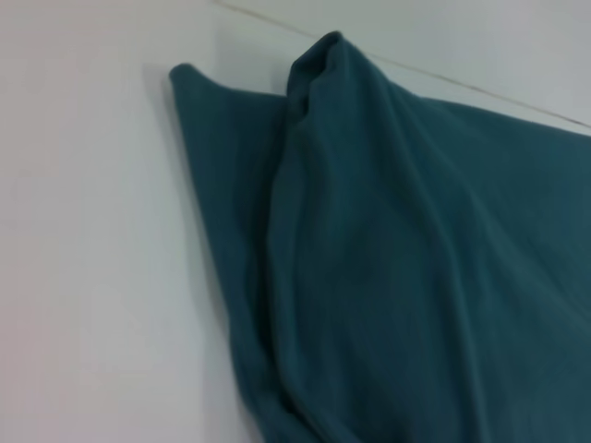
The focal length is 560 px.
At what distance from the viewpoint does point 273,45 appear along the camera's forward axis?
1.018 feet

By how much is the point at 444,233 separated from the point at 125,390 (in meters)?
0.148

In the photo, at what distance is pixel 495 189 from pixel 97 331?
246 mm

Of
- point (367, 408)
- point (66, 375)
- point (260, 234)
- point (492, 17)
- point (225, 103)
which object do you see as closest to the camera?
point (66, 375)

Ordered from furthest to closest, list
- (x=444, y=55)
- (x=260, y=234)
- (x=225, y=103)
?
1. (x=444, y=55)
2. (x=225, y=103)
3. (x=260, y=234)

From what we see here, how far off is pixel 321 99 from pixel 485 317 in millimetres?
127

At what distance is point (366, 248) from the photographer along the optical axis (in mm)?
232

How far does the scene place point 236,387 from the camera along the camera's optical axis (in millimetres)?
201

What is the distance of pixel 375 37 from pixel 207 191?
194 mm

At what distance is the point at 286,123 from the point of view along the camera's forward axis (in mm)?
266

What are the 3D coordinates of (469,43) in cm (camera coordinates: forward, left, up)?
(42.8, -13.6, 13.7)

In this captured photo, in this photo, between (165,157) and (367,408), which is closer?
(367,408)

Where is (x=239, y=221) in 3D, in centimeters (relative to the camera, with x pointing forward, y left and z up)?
(22.9, 2.0, 0.2)

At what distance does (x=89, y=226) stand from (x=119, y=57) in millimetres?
89

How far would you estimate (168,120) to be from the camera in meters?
0.248

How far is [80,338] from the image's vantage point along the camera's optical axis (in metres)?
0.184

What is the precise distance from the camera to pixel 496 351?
0.849 ft

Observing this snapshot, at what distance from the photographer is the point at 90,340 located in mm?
185

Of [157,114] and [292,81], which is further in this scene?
[292,81]

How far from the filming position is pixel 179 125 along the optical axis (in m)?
0.248

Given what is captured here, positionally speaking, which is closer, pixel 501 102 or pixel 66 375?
pixel 66 375

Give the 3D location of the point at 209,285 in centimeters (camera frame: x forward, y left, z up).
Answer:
(21.6, 3.1, -2.3)

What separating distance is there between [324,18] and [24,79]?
0.626 feet
